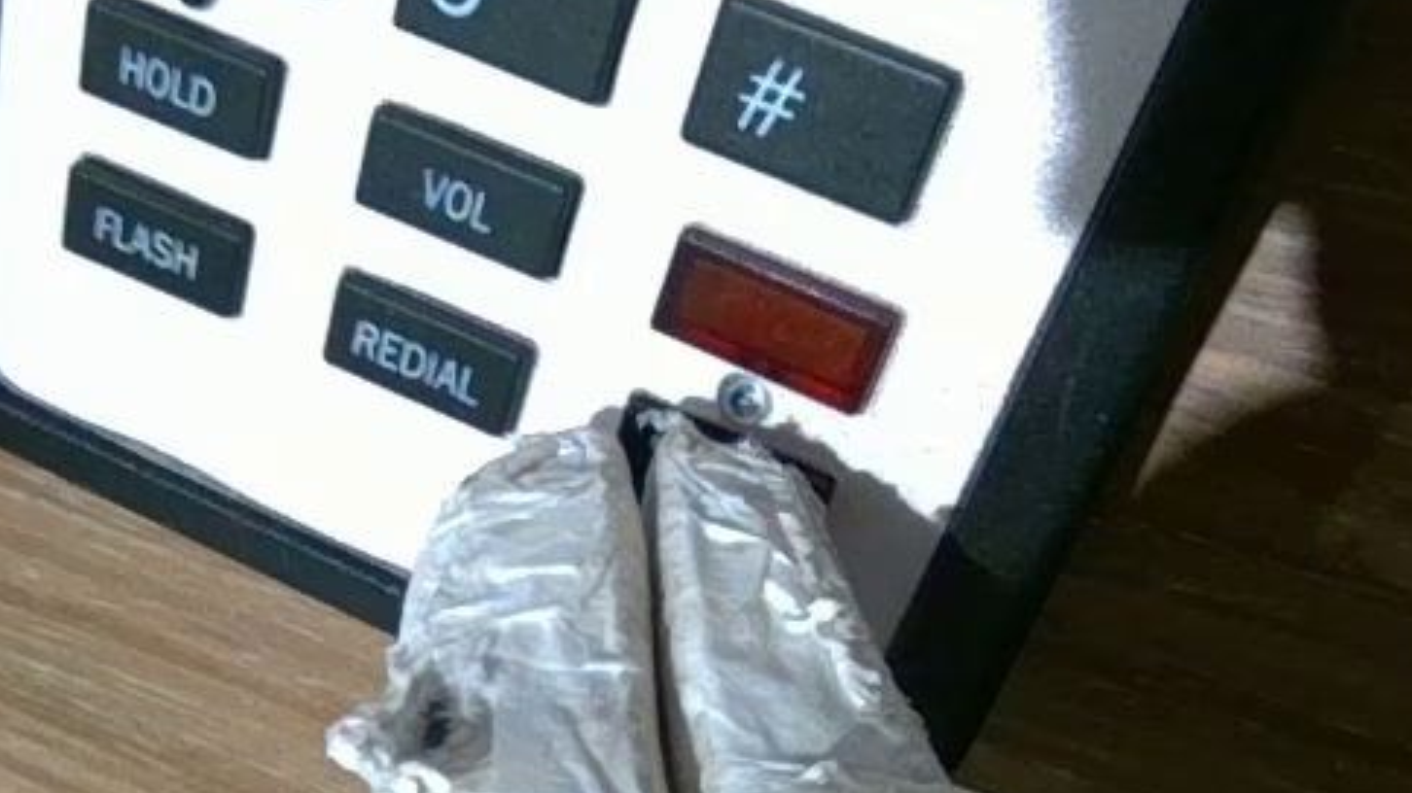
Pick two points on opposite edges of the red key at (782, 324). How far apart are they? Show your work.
True span ≈ 1.4 cm
Endpoints: (667, 275), (882, 366)
Span in the image = √((882 - 667)² + (366 - 275)²) = 233 px
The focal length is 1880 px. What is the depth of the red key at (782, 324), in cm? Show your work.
Depth = focal length · true span / span in the image = 1880 · 1.4 / 233 = 11.3 cm
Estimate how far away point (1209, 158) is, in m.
0.103
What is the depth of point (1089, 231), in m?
0.106
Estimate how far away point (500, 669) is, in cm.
10.0
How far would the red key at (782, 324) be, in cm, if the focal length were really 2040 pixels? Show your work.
Depth = focal length · true span / span in the image = 2040 · 1.4 / 233 = 12.3 cm
